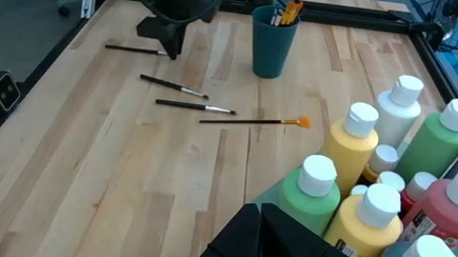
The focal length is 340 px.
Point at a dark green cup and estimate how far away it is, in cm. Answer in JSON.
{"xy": [272, 38], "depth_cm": 56.2}
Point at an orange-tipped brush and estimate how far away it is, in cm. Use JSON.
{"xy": [302, 122], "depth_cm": 55.6}
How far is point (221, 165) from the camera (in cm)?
47.8
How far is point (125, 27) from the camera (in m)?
0.712
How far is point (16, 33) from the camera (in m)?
2.187
